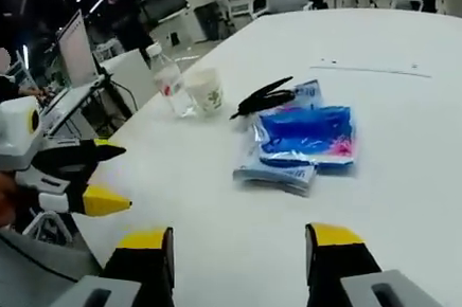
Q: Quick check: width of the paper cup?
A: 6.1cm
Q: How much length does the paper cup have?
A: 9.1cm
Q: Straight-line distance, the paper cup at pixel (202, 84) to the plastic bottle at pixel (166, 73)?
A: 9.0cm
